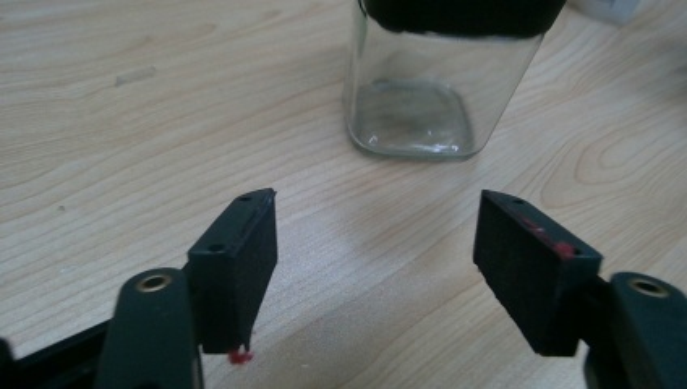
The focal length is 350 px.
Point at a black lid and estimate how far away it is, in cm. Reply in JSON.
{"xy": [423, 20], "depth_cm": 12.7}
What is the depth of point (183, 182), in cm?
15.7
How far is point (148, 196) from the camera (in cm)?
15.0
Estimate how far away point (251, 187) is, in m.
0.158
